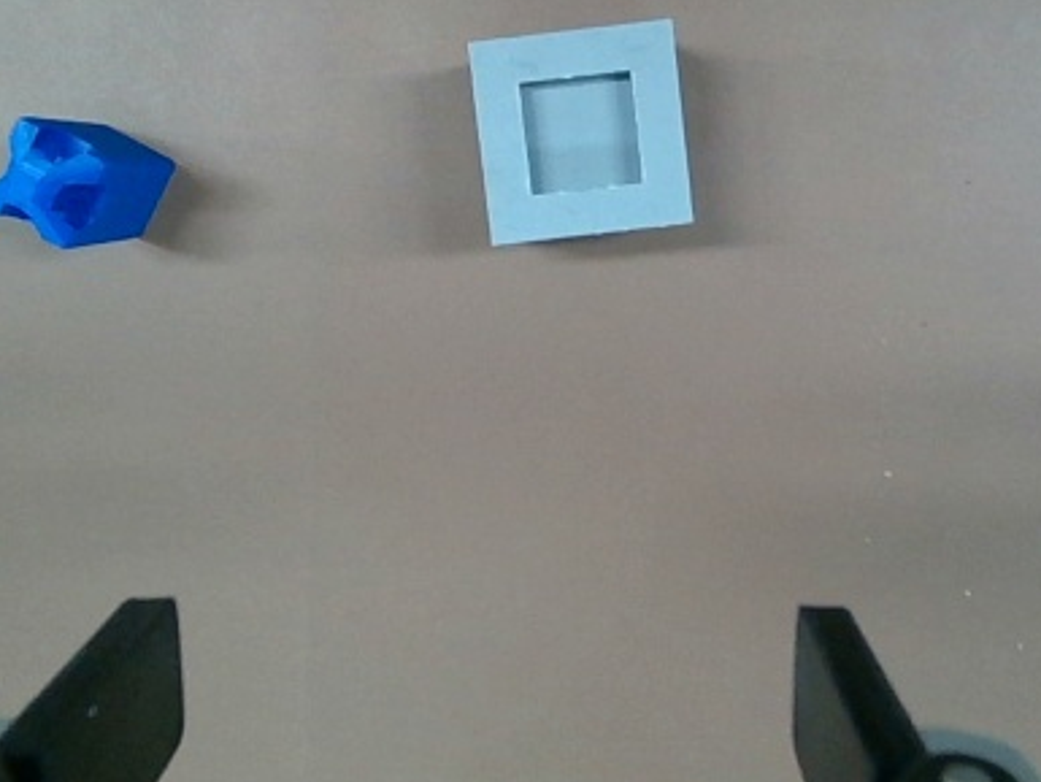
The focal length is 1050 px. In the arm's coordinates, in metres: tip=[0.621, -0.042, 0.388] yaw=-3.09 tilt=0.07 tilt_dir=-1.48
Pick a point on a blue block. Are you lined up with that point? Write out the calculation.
Blue block: at (82, 177)
Where the gripper would land: (560, 301)
Gap right in the picture: about -0.207 m
Gap up in the picture: about 0.069 m
Picture right, in the arm's axes = (cos(yaw), sin(yaw)) = (cos(-3.09), sin(-3.09)) = (-0.999, -0.052)
Picture up, in the arm's axes = (-sin(yaw), cos(yaw)) = (0.052, -0.999)
Move = gap right * picture right + gap up * picture up = -0.207 * (-0.999, -0.052) + 0.069 * (0.052, -0.999) = (0.210, -0.058) m
Goal = tip + move = (0.621, -0.042) + (0.210, -0.058) = (0.831, -0.100) m
Length of the move = sqrt(0.210^2 + (-0.058)^2) = 0.218 m
Lined up (within 0.02 m)? 0.218 >= 0.02, so no
